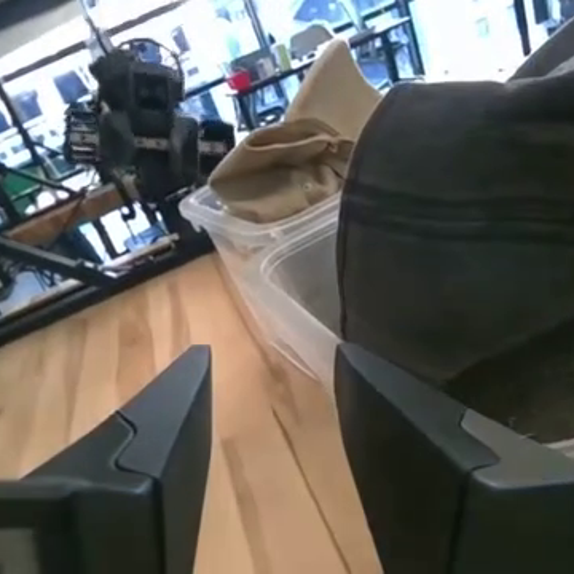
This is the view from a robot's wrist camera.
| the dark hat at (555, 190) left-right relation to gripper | Right |
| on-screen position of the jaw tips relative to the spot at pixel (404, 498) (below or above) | Above |
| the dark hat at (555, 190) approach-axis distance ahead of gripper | 4.6 centimeters |
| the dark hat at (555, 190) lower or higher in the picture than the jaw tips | Higher |
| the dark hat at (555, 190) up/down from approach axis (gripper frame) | Up: 3.1 centimeters |
